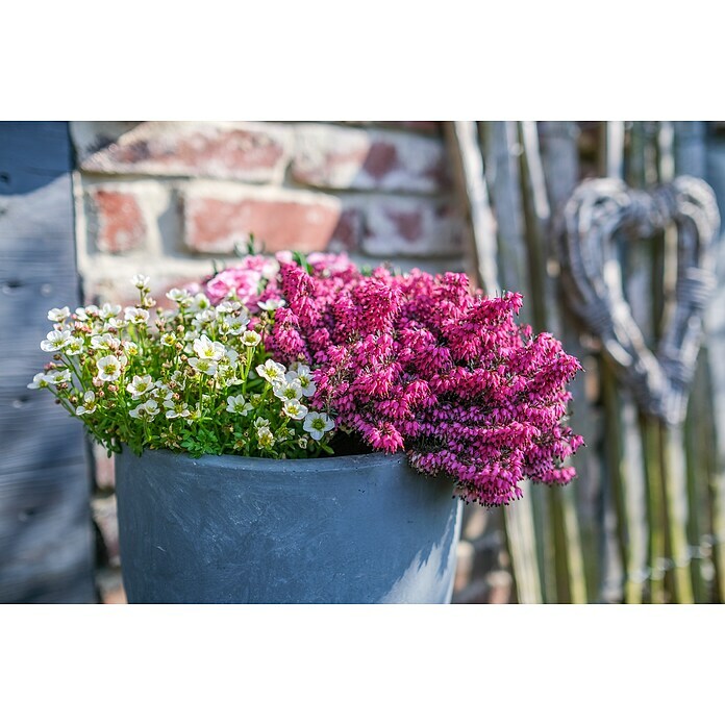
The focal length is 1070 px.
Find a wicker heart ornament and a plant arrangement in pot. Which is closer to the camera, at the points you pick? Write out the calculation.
Wicker heart ornament: at (606, 289), depth ≈ 119.4 cm
Plant arrangement in pot: at (308, 428), depth ≈ 80.9 cm
Compare the depths: 80.9 < 119.4
Closer: plant arrangement in pot
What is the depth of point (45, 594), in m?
1.030
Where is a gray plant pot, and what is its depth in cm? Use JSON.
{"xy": [284, 528], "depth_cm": 80.3}
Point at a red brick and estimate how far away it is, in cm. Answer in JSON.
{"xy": [195, 152], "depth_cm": 107.8}
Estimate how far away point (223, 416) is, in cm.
82.9
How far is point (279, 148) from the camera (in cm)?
112.3
